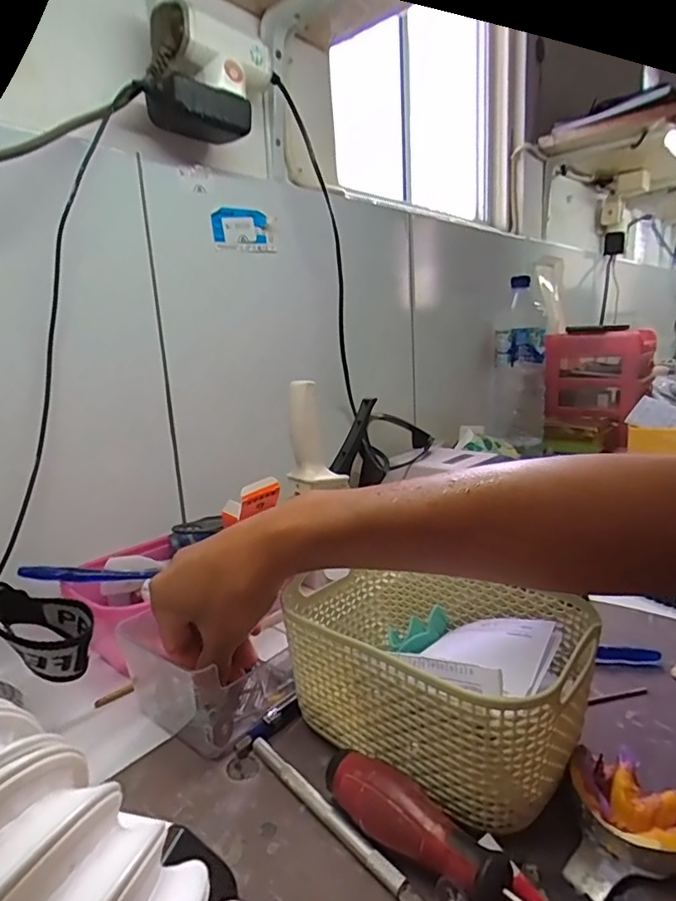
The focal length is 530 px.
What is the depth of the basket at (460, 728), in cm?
31.3
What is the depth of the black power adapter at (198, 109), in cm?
46.0
